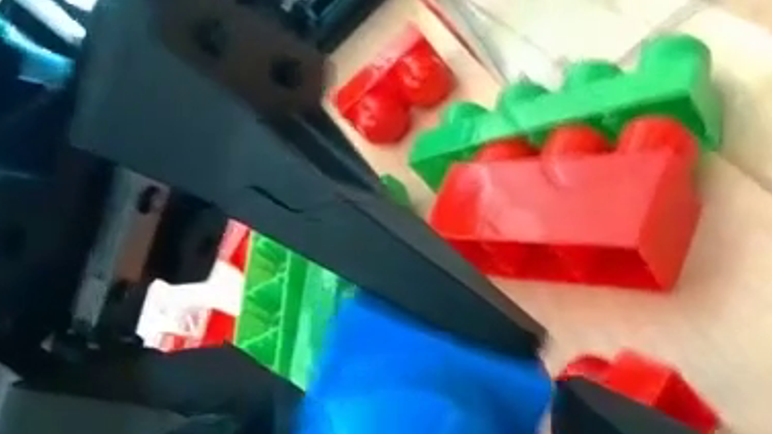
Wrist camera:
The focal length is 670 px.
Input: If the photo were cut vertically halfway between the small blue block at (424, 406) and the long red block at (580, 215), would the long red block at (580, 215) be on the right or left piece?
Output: Right
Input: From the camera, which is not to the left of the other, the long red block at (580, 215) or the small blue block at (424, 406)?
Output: The long red block
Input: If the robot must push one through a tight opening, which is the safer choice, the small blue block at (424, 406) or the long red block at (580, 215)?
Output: The small blue block
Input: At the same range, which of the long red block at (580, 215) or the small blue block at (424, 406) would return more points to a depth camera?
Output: The long red block
